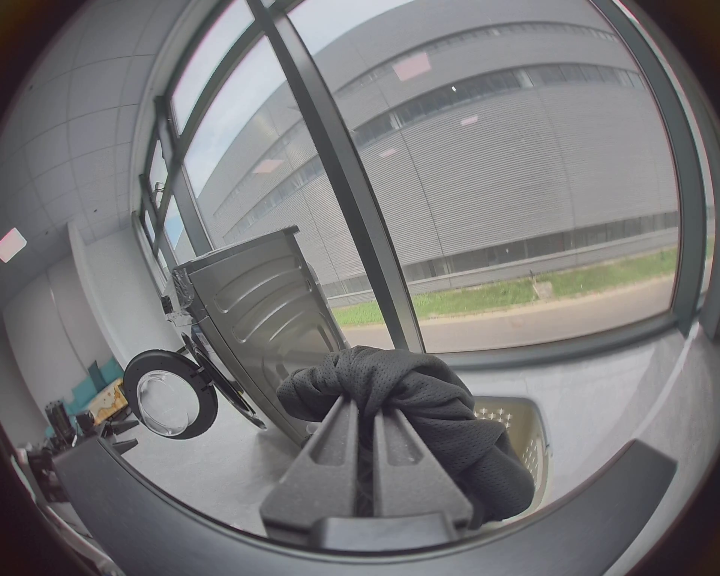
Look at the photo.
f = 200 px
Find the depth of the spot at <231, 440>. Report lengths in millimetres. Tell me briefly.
Seen from the camera, the spot at <231, 440> lies at a depth of 826 millimetres.
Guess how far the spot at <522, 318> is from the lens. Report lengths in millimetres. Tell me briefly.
In this image, the depth of the spot at <522, 318> is roughly 648 millimetres.
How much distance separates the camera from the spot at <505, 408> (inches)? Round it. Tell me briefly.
The camera is separated from the spot at <505, 408> by 13 inches.
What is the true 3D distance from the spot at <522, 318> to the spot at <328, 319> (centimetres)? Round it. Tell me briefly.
The spot at <328, 319> lies at a distance from the spot at <522, 318> of about 77 centimetres.
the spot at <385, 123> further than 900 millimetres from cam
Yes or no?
no
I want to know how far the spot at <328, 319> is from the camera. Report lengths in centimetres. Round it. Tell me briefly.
Measured from the camera, the spot at <328, 319> is 68 centimetres away.
